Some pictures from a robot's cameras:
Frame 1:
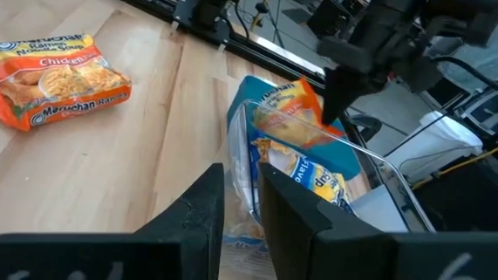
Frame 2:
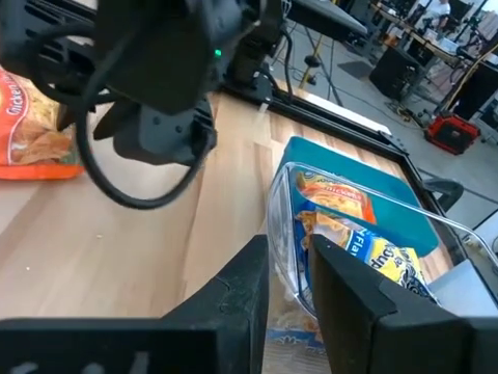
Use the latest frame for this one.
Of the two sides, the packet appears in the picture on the right.
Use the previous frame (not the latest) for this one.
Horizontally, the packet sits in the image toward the left.
